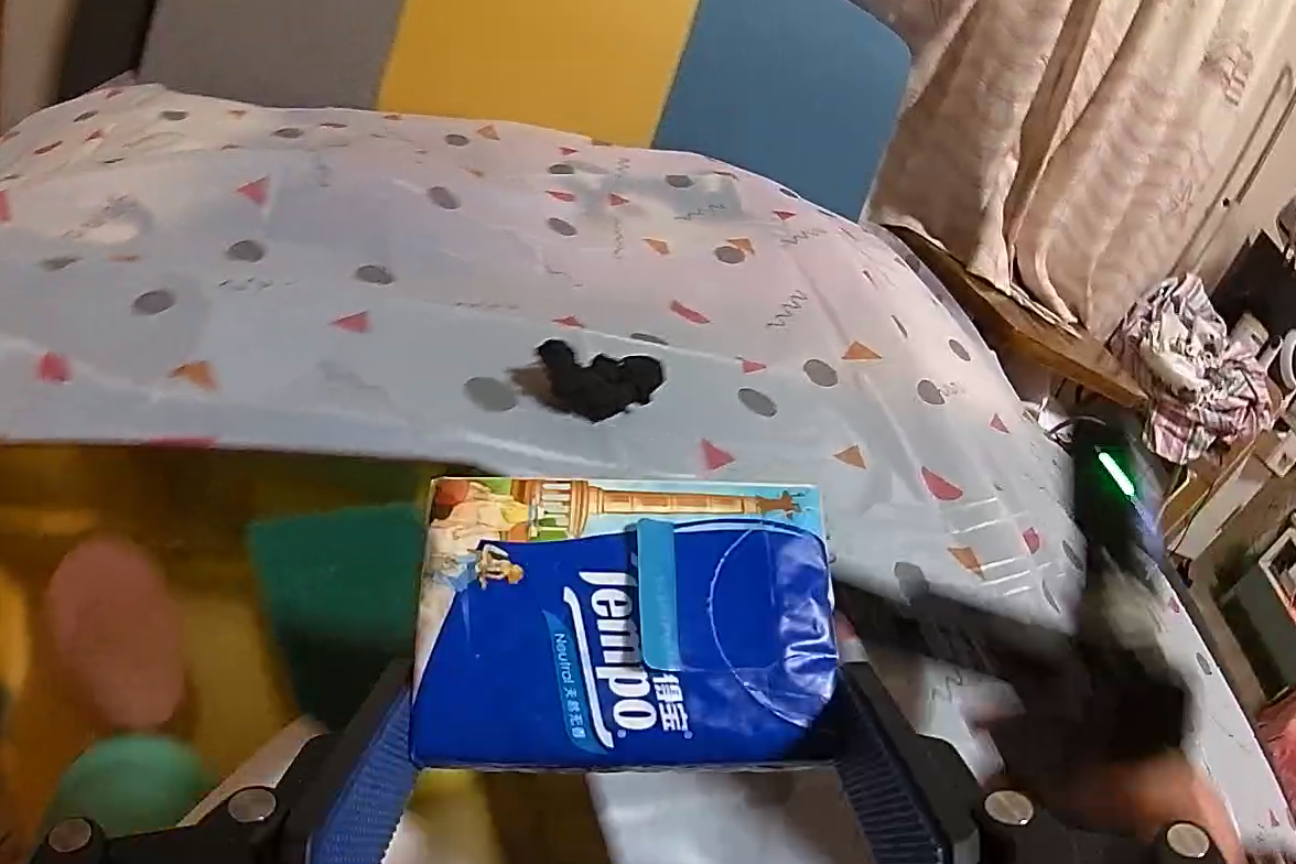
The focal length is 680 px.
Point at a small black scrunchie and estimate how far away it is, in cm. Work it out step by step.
Pixel: (594, 384)
Endpoints: (546, 375), (651, 395)
Size in pixels = sqrt((651 - 546)^2 + (395 - 375)^2) = 107 px
True size ≈ 6.4 cm
Distance from the camera = focal length * true size / size in pixels = 680 * 6.4 / 107 = 40.7 cm
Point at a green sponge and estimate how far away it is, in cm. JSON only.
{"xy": [335, 587], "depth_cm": 21.4}
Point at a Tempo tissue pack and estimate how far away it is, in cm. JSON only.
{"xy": [627, 637], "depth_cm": 10.5}
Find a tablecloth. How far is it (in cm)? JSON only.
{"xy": [313, 290], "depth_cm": 39.9}
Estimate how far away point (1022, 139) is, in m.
0.97
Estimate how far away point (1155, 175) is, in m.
1.03
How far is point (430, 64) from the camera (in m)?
0.74
